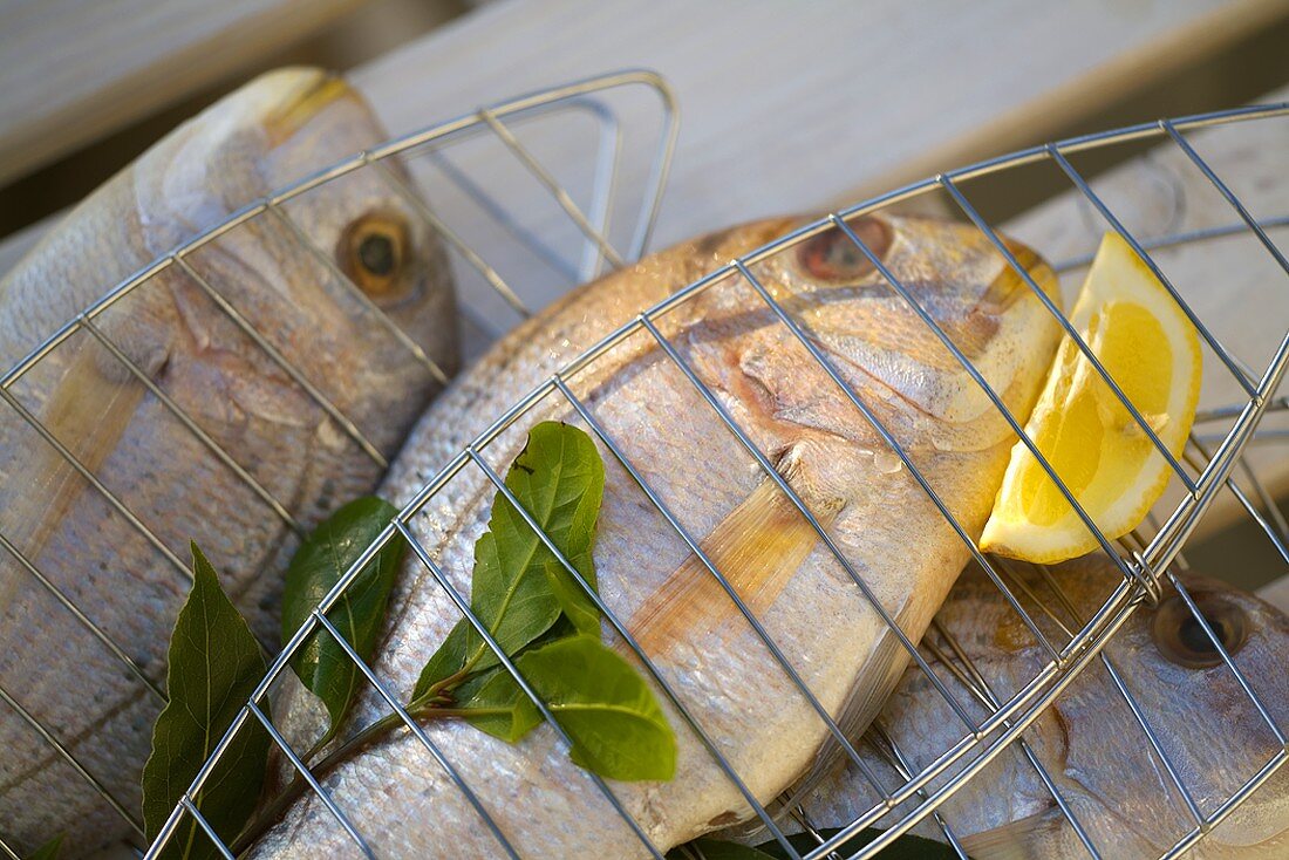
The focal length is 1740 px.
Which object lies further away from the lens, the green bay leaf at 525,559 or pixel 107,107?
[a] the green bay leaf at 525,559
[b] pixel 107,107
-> b
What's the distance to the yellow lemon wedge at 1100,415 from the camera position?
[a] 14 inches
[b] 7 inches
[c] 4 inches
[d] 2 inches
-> a
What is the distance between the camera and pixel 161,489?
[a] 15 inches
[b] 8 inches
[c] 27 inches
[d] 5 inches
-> a
